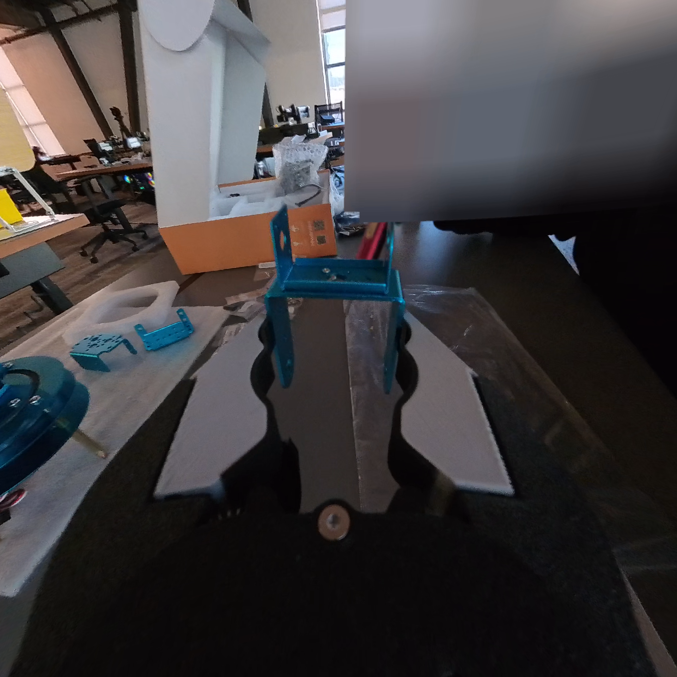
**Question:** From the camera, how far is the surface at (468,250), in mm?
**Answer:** 466

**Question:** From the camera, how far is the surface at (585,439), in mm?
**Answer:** 207

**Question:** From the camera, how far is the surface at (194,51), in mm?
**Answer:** 336

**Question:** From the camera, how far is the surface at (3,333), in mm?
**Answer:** 1997

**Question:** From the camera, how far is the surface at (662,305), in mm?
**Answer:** 240

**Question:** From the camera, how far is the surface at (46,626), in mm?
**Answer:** 43

